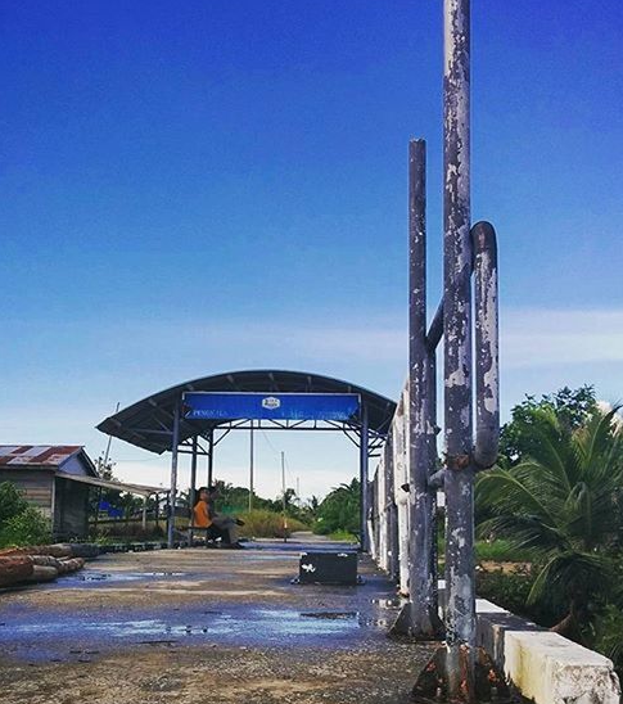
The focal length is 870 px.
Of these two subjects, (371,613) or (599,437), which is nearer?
(371,613)

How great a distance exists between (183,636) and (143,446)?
1962cm

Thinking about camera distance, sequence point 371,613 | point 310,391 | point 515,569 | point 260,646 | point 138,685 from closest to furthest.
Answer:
point 138,685 → point 260,646 → point 371,613 → point 515,569 → point 310,391

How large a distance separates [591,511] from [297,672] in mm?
9744

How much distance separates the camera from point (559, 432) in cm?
1303

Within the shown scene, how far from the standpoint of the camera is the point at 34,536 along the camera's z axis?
75.3ft

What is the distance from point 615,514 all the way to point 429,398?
869 centimetres

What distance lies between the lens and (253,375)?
21.0m

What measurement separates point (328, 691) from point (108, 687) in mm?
838

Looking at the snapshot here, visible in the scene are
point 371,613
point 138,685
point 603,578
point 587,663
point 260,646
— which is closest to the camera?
point 587,663

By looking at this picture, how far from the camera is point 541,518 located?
13015 mm

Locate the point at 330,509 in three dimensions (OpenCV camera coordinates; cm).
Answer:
(119, 966, 5359)

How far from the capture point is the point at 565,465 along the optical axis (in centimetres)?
1289

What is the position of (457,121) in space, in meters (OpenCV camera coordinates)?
(0.61, -0.95, 3.56)

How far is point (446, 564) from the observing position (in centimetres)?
341

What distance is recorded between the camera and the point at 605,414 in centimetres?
1303

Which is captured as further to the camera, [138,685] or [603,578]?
[603,578]

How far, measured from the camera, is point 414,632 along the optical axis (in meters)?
4.80

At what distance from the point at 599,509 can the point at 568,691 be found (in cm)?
1040

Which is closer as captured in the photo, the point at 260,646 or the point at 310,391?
the point at 260,646

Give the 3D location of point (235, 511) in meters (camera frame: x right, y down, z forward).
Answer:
(-3.69, 7.80, 42.68)

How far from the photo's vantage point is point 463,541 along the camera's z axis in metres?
3.37

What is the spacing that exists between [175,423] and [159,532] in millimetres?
11929
